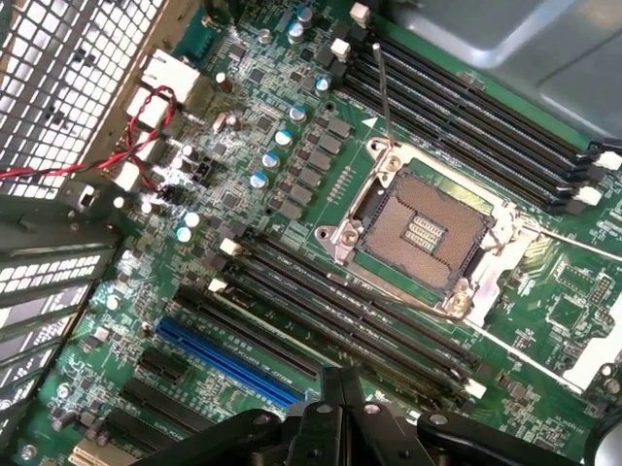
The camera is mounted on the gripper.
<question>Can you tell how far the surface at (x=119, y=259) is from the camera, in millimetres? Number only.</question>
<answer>215</answer>
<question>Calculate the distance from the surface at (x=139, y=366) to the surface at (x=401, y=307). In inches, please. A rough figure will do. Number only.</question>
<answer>6</answer>
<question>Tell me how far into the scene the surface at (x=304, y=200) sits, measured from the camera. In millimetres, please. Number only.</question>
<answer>204</answer>
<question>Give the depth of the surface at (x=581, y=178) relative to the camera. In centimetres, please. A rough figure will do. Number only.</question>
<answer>20</answer>
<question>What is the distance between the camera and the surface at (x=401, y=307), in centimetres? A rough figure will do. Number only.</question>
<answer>21</answer>
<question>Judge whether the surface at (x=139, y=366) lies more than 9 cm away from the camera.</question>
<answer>Yes</answer>
